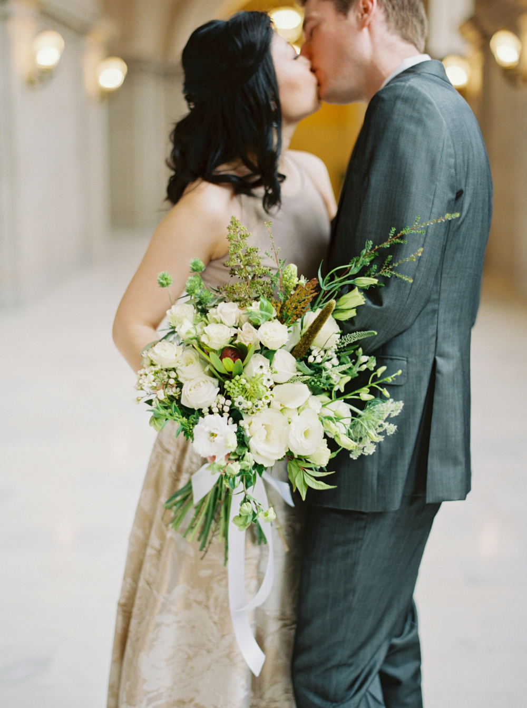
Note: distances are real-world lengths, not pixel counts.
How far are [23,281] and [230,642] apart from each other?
7712mm

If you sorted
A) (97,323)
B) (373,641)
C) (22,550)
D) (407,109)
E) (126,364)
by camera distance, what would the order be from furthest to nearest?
(97,323) → (126,364) → (22,550) → (373,641) → (407,109)

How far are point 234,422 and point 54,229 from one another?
9.61m

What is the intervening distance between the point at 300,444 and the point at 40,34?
962cm

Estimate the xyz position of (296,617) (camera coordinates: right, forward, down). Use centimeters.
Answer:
(9, 188, 74)

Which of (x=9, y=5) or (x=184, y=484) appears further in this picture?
(x=9, y=5)

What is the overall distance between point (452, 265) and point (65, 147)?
34.1 ft

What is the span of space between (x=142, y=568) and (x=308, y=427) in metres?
0.91

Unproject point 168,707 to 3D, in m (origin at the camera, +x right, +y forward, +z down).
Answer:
(-0.27, 1.88, 0.99)

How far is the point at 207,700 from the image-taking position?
1868 mm

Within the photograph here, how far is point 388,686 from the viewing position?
209cm

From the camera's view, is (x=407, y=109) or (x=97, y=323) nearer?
(x=407, y=109)

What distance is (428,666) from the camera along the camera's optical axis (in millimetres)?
2688

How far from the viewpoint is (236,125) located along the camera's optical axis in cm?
184

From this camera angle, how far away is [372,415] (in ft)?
4.80

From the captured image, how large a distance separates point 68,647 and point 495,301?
7.68 m

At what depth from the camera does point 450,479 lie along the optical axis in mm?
1684

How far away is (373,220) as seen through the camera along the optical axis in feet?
5.02

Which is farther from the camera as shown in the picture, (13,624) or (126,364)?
(126,364)

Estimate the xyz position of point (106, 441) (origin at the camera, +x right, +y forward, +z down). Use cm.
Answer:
(-109, 467, 61)

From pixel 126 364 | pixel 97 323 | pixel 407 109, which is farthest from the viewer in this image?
pixel 97 323

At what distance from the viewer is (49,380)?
19.0ft

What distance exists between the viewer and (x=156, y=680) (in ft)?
6.07
